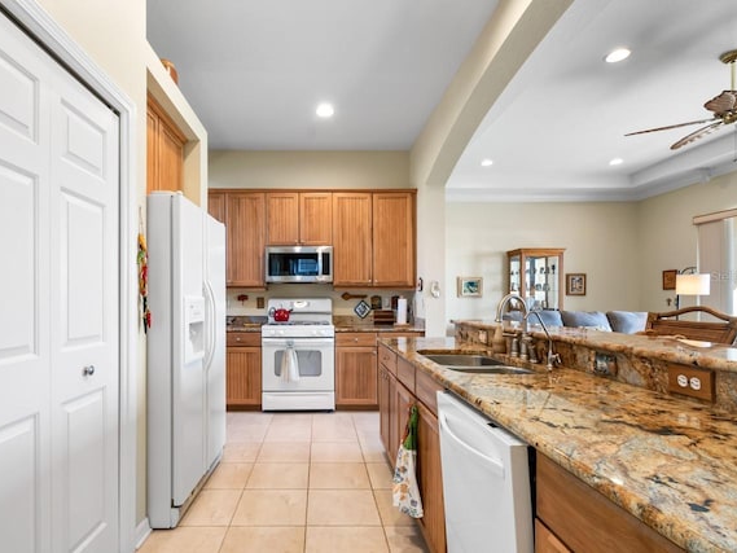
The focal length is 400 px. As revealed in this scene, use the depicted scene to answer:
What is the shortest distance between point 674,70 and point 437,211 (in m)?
2.20

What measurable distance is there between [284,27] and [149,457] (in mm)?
2673

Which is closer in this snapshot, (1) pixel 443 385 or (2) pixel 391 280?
(1) pixel 443 385

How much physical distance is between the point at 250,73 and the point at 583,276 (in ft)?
19.3

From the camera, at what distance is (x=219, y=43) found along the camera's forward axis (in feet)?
8.85

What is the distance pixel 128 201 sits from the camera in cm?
185

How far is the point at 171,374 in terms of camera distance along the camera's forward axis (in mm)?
2088

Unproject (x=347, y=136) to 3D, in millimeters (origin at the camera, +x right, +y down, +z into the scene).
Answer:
(-231, -1528, 4347)

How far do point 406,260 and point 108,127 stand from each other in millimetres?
3258

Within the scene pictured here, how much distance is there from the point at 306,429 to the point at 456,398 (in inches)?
99.4

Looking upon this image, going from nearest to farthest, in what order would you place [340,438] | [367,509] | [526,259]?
[367,509], [340,438], [526,259]

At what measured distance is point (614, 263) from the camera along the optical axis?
667 centimetres

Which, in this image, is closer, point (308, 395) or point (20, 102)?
point (20, 102)

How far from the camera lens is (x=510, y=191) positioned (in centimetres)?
636

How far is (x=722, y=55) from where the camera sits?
9.99 feet

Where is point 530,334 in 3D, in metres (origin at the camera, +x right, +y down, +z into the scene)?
(0.84, 0.30, 2.10)

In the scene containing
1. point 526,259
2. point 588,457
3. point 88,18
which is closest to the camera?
point 588,457

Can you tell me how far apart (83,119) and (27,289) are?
735 millimetres

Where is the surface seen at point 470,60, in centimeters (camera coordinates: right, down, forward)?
(73, -154, 286)

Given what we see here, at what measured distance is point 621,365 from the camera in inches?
60.7

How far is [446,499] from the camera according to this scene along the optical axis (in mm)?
1456

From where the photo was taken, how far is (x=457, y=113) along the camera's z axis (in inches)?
122

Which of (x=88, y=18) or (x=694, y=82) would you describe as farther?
(x=694, y=82)
